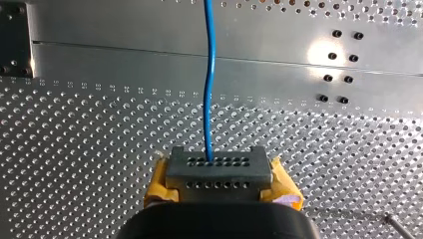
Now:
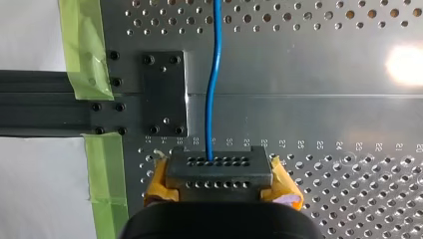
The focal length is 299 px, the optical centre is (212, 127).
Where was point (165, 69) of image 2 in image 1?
[10, 17]
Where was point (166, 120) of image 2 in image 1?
[14, 62]
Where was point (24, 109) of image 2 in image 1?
out of view
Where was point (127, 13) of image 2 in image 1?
out of view
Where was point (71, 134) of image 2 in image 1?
out of view
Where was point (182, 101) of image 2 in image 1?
[26, 47]
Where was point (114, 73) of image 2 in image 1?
out of view
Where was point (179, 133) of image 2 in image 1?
[24, 74]
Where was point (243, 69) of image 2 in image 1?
[78, 23]
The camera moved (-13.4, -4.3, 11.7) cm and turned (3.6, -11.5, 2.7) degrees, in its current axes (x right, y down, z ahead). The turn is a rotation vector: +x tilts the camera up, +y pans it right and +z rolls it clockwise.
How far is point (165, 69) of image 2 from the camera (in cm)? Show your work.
Match in image 1: (10, 17)
Lens distortion: small
With the camera's turn undone = (10, 17) rotated by (-3.6, 11.5, -2.7) degrees = (87, 55)
Parallax in x = 87 - 165 = -78 px
Pixels from centre = 87 - 212 = -125 px
Depth = (focal length * move right - pixels from centre * move ahead) / parallax = (299 * (-13.4) - (-125) * 11.7) / (-78) = (-4006.6 - (-1462.5)) / (-78) = -2544.1 / (-78) = 32.6 cm
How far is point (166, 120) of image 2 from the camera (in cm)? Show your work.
Match in image 1: (14, 62)
Lens distortion: small
With the camera's turn undone = (14, 62) rotated by (-3.6, 11.5, -2.7) degrees = (91, 94)
Parallax in x = 91 - 166 = -75 px
Pixels from centre = 91 - 212 = -121 px
Depth = (focal length * move right - pixels from centre * move ahead) / parallax = (299 * (-13.4) - (-121) * 11.7) / (-75) = (-4006.6 - (-1415.7)) / (-75) = -2590.9 / (-75) = 34.5 cm
